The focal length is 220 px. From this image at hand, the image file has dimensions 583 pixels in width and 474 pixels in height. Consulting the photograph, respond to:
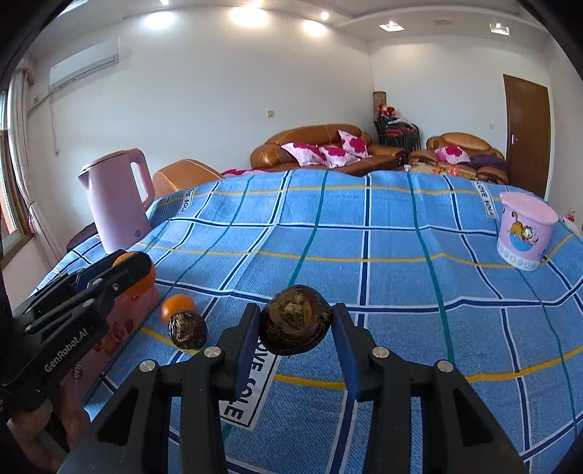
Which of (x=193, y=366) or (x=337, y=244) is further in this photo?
(x=337, y=244)

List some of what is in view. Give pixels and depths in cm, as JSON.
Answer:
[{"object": "dark brown fruit", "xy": [296, 320], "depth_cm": 10.8}]

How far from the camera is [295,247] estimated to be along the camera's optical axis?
0.992 ft

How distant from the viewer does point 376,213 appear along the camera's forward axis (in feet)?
1.08

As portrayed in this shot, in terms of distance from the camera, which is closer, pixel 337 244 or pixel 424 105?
pixel 337 244

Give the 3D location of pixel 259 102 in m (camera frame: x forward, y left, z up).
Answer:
(2.244, 0.420, 1.793)

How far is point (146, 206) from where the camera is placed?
0.47 metres

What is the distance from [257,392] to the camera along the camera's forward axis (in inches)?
5.51

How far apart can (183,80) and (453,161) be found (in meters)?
3.37

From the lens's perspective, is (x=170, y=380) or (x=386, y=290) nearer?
(x=170, y=380)

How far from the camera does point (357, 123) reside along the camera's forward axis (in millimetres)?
3320

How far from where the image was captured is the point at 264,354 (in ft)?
0.55

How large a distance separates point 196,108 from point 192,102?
0.09 meters

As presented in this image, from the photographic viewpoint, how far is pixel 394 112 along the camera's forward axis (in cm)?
314.0

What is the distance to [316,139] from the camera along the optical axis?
2.58m

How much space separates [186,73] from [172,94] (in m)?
0.29

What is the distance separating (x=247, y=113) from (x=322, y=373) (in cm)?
273.3

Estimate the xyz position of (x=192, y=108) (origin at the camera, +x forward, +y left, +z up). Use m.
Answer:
(1.820, 1.059, 1.488)
